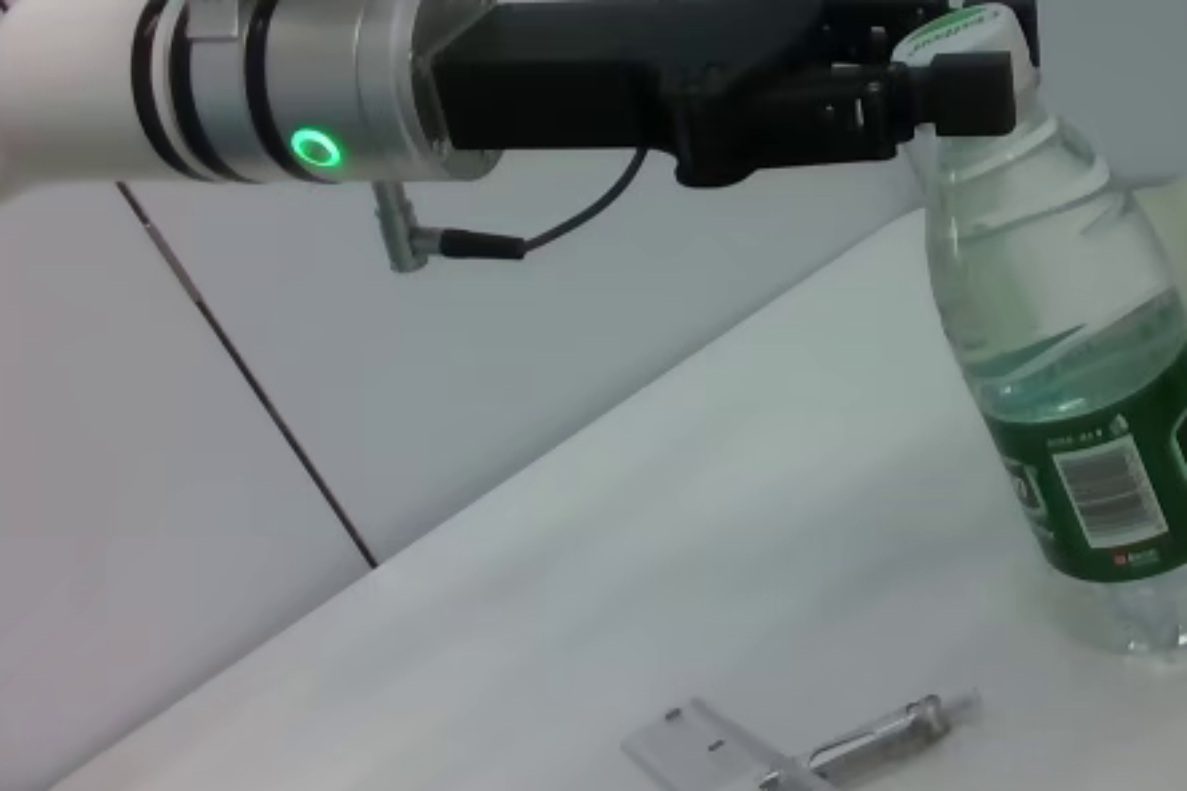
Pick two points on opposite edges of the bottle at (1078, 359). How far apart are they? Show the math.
Real size ≈ 18.6 cm
Opposite edges: (954, 15), (1184, 651)
Apparent size = √((1184 − 954)² + (651 − 15)²) = 676 px
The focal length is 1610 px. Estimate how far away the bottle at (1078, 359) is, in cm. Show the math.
Distance from the camera = focal length × real size ÷ apparent size = 1610 × 18.6 ÷ 676 = 44.3 cm
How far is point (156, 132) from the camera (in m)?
0.428
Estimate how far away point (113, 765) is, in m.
0.776
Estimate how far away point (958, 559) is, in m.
0.555
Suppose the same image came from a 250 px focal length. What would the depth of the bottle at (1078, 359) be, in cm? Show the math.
Distance from the camera = focal length × real size ÷ apparent size = 250 × 18.6 ÷ 676 = 6.9 cm
